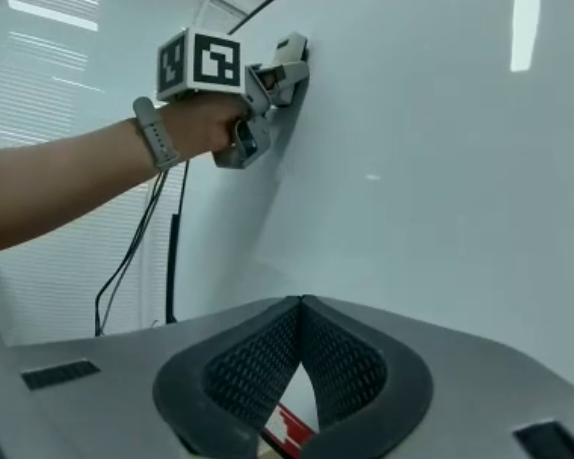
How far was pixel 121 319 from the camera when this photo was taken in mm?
1082

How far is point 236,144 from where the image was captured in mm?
282

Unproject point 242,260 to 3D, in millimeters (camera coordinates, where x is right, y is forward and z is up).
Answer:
(-78, 406, -55)

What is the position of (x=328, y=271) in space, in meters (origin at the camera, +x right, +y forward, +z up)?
(0.048, 0.268, -0.049)

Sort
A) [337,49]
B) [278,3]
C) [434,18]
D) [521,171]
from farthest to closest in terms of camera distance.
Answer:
[278,3] → [337,49] → [434,18] → [521,171]

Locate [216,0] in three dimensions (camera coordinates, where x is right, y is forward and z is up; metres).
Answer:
(-0.483, 0.944, 1.362)

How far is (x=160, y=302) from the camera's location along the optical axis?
119.6cm

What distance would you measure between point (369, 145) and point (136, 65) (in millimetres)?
1282

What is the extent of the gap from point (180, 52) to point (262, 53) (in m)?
0.274

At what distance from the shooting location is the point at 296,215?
307mm

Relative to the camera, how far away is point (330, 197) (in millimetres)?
264

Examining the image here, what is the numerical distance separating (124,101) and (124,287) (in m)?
0.917

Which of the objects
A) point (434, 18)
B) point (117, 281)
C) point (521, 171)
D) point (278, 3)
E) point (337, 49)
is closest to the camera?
point (521, 171)

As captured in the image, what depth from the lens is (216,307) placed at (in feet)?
1.613

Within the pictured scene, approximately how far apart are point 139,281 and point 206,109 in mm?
1169

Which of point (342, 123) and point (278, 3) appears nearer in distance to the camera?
point (342, 123)

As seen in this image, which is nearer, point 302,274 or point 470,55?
point 470,55

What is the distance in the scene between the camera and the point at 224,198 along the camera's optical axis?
45.9 cm

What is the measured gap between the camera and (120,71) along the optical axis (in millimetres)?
822

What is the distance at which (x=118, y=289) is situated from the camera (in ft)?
3.461

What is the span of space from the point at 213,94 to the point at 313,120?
134 mm

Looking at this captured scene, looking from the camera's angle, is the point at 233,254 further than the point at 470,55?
Yes

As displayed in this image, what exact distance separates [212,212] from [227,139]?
251 mm
